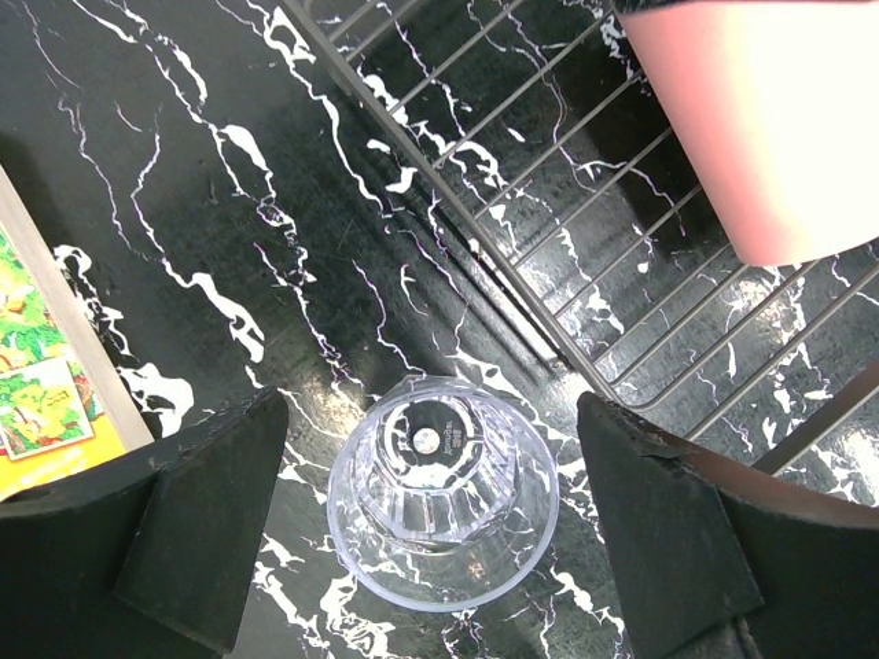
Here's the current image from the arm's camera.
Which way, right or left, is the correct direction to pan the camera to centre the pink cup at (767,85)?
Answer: right
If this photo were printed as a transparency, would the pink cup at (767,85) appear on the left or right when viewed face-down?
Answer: left
